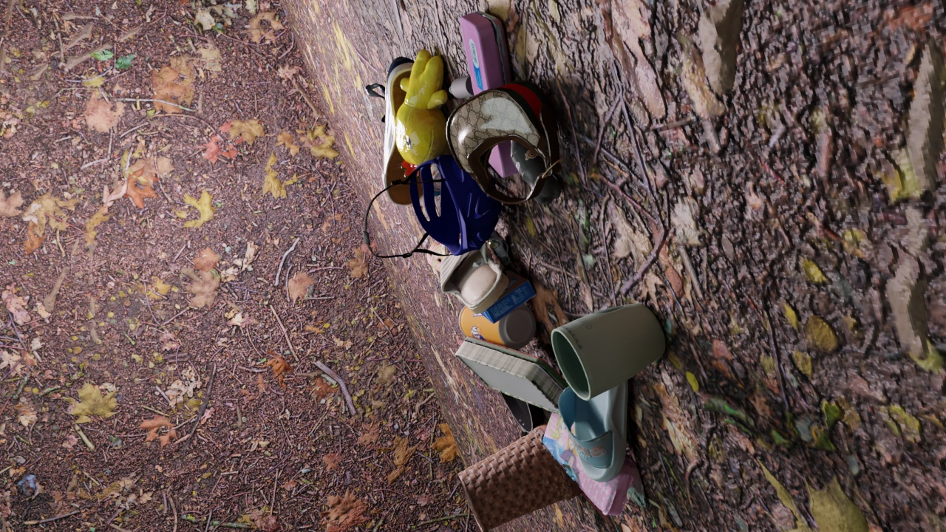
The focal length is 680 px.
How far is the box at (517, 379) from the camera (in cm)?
114.6
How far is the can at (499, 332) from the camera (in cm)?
119.7
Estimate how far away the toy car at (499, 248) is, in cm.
114.3
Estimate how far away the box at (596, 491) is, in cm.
107.3
